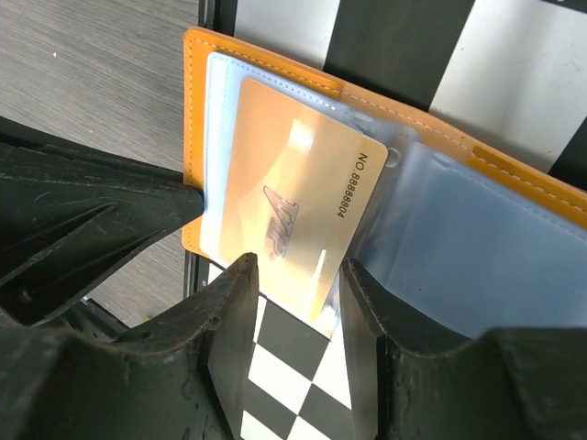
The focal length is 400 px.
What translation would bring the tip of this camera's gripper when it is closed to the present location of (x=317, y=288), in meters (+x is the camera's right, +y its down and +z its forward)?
(0.008, 0.009, 0.006)

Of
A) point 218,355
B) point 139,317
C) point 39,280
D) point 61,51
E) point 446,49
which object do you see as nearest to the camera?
point 218,355

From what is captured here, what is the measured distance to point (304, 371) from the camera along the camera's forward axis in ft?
0.66

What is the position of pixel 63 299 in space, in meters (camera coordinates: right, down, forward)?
(-0.089, 0.031, 0.155)

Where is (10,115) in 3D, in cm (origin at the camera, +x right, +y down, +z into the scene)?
(-20.7, -7.7, 29.4)

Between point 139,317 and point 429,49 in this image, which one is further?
point 139,317

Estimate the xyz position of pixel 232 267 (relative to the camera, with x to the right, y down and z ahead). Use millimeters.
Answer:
(-20, 16, 131)

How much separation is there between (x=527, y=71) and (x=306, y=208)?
7.6 cm

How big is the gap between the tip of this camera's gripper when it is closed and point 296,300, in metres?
0.02

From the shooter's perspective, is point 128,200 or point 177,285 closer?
point 128,200

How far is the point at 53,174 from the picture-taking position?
130 millimetres

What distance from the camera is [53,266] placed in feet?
0.50

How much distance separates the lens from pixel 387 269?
0.13 metres

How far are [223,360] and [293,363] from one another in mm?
125

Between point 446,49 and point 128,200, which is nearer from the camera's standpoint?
point 446,49

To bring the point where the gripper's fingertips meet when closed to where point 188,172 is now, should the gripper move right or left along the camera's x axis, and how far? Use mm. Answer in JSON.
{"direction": "left", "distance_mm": 46}

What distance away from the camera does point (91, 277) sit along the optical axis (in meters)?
0.16

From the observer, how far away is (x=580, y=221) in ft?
0.31

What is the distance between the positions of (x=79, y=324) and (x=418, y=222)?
0.35 meters

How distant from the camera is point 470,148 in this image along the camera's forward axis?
0.10m

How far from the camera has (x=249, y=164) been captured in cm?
14.7

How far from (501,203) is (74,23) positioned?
225mm

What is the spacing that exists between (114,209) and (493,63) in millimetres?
136

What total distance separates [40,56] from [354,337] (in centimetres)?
25.4

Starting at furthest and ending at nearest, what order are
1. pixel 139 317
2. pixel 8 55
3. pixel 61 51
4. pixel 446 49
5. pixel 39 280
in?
pixel 139 317 > pixel 8 55 > pixel 61 51 > pixel 39 280 > pixel 446 49

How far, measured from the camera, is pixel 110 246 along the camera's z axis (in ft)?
0.54

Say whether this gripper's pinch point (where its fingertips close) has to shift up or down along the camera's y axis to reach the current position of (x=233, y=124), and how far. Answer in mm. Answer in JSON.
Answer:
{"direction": "up", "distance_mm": 51}
